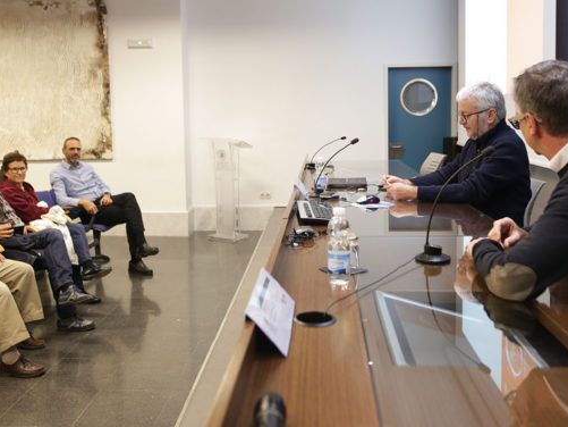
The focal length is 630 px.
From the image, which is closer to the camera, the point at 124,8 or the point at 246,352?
the point at 246,352

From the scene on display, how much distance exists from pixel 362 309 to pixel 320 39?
19.4 feet

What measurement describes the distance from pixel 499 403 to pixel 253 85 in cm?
636

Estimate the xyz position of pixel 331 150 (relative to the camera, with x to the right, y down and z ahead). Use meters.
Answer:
(0.55, -0.72, 7.27)

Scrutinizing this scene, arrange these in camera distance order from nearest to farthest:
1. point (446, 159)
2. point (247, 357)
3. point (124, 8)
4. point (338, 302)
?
point (247, 357) → point (338, 302) → point (446, 159) → point (124, 8)

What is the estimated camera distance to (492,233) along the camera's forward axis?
2.03 meters

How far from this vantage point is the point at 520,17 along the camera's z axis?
4991 millimetres

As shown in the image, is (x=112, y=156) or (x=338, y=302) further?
(x=112, y=156)

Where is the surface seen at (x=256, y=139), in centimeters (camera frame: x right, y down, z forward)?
(-31, -85, 725)

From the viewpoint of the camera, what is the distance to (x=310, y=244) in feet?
7.76

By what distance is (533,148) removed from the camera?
5.80ft

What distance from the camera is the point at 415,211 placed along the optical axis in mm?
3121

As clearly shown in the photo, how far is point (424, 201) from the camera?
3436 mm

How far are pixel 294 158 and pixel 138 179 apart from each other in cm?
177

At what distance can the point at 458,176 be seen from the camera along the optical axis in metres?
3.56

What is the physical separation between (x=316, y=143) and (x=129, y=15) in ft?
8.13

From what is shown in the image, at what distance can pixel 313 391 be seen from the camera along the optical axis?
115 cm

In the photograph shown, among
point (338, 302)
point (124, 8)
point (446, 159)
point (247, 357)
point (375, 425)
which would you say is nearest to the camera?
point (375, 425)

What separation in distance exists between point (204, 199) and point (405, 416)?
6429 millimetres

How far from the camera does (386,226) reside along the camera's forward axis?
9.05 ft

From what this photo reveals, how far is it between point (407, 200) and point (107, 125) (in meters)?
4.45

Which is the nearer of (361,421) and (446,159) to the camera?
(361,421)

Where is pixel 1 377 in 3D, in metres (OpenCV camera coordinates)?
(-1.39, 0.80, 3.10)
